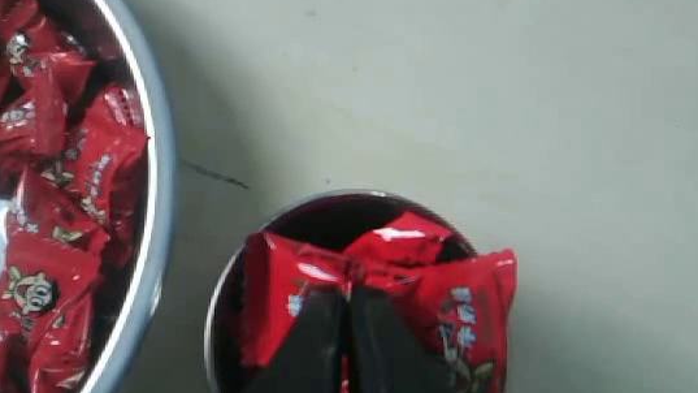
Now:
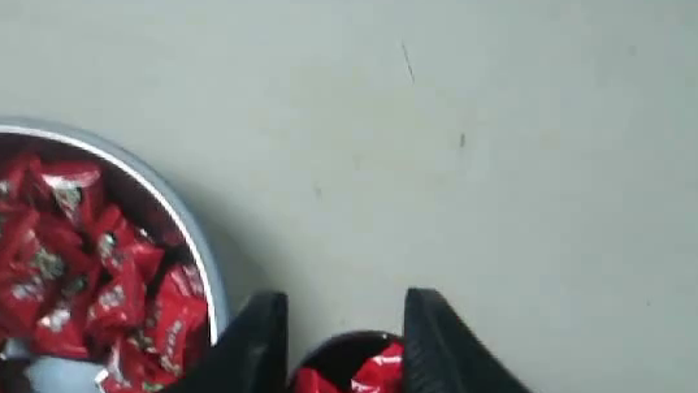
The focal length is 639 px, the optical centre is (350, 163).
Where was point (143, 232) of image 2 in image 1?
[70, 38]
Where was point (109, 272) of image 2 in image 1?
[20, 84]
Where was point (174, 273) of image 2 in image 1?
[108, 95]
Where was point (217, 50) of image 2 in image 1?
out of view
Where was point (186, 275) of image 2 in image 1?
[123, 98]
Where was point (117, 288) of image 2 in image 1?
[27, 105]
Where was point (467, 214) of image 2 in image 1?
[498, 63]
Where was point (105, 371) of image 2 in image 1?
[8, 209]
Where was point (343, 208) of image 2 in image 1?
[340, 39]
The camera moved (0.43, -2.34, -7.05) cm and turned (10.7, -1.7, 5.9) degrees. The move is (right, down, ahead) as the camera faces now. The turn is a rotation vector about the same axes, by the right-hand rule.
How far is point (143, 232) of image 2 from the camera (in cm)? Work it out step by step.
Same point in image 1: (70, 38)
Lens distortion: small
Without the rotation = (70, 38) rotated by (-10.7, 1.7, -5.9) degrees = (91, 187)
Shift in x = 91 - 143 = -52 px
Pixels from centre = 91 - 350 = -259 px
Depth = (focal length * move right - pixels from centre * move ahead) / shift = (639 * 0.43 - (-259) * (-7.05)) / (-52) = (274.77 - 1825.95) / (-52) = -1551.18 / (-52) = 29.8 cm
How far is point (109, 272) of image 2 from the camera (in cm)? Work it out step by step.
Same point in image 1: (20, 84)
Lens distortion: small
Without the rotation = (20, 84) rotated by (-10.7, 1.7, -5.9) degrees = (44, 237)
Shift in x = 44 - 109 = -65 px
Pixels from centre = 44 - 350 = -306 px
Depth = (focal length * move right - pixels from centre * move ahead) / shift = (639 * 0.43 - (-306) * (-7.05)) / (-65) = (274.77 - 2157.3) / (-65) = -1882.53 / (-65) = 29.0 cm
